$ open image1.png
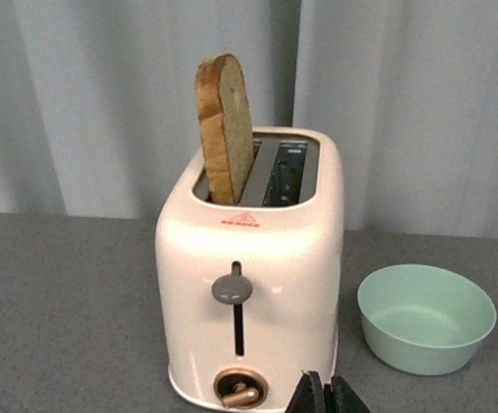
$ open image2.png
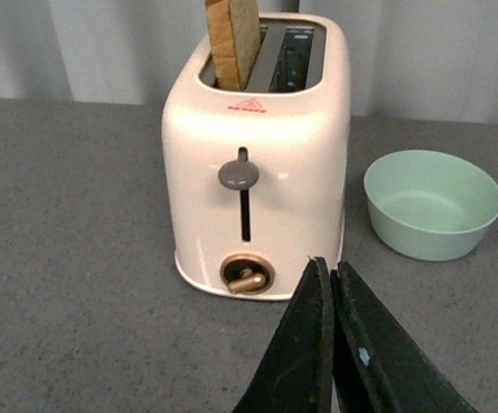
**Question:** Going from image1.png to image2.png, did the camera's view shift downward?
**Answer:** Yes

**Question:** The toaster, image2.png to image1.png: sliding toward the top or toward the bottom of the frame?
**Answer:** Toward the bottom

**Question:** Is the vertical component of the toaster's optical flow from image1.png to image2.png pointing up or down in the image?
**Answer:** Up

